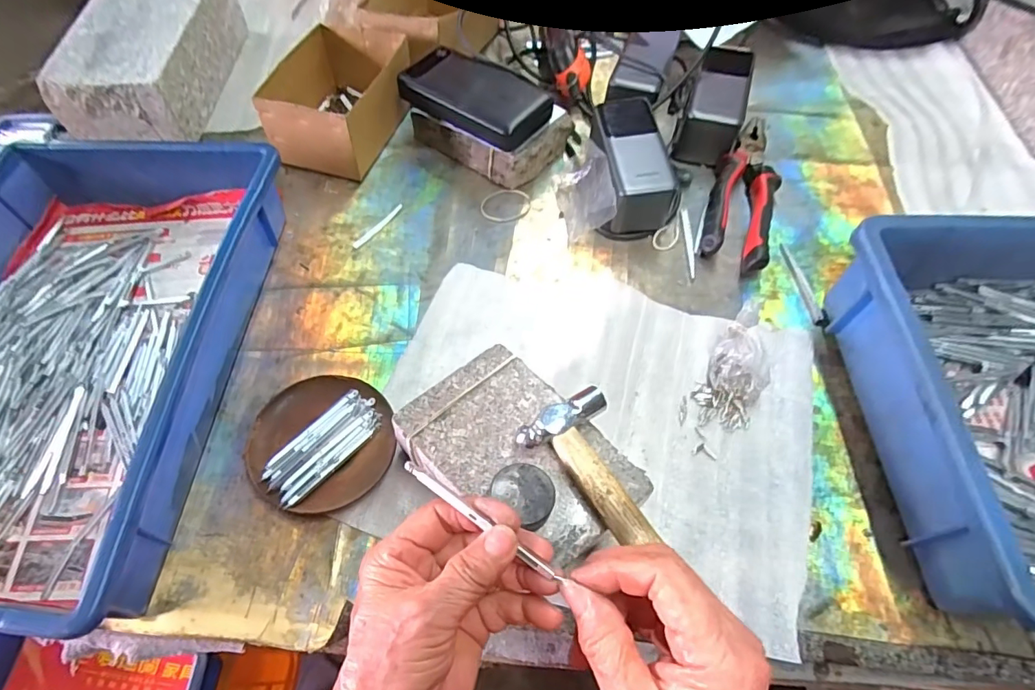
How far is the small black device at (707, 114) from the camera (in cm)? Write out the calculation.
Edges: (737, 47), (695, 165)
Actual size parallel to the image plane ≈ 13.4 cm
Apparent size = √((737 − 695)² + (165 − 47)²) = 125 px
Focal length ≈ 500 px
Distance = focal length × actual size ÷ apparent size = 500 × 13.4 ÷ 125 = 53.6 cm
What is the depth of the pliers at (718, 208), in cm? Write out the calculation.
Edges: (763, 121), (739, 277)
Actual size parallel to the image plane ≈ 15.7 cm
Apparent size = √((763 − 739)² + (277 − 121)²) = 158 px
Distance = focal length × actual size ÷ apparent size = 500 × 15.7 ÷ 158 = 49.7 cm
